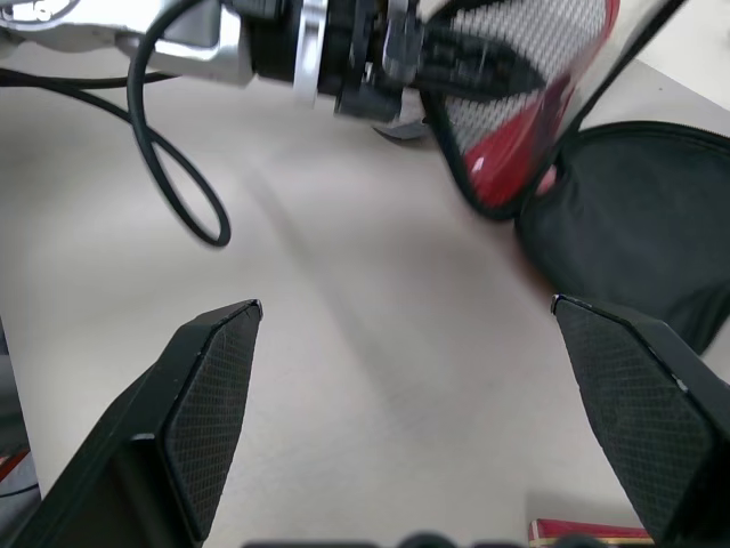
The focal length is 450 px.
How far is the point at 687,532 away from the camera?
0.204 ft

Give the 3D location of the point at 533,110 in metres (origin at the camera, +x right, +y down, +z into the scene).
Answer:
(0.084, -0.077, 0.211)

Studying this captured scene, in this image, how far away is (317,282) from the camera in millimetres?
288

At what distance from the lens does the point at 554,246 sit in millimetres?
302

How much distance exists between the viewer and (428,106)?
0.204 meters

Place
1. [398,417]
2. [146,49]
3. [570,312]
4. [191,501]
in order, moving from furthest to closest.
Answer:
[398,417], [146,49], [570,312], [191,501]

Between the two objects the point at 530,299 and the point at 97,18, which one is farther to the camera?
the point at 530,299

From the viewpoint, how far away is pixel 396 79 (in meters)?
0.179

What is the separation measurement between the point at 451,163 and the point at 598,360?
15.1 cm

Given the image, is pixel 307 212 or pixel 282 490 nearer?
pixel 282 490

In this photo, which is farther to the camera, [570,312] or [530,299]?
[530,299]

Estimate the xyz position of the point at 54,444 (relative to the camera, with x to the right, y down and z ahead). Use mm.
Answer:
(-162, 93, 237)

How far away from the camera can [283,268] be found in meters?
0.293

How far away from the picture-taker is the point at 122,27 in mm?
173

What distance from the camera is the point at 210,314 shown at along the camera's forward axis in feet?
0.299

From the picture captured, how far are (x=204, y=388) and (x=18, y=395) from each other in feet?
0.832

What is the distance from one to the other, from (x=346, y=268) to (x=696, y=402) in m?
0.240

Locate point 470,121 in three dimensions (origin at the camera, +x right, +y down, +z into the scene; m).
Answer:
(0.053, -0.070, 0.208)

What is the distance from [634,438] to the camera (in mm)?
73

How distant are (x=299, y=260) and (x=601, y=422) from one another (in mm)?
232

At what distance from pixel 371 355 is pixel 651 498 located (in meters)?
0.199

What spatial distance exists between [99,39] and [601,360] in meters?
0.214

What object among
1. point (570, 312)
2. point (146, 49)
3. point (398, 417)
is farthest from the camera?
point (398, 417)
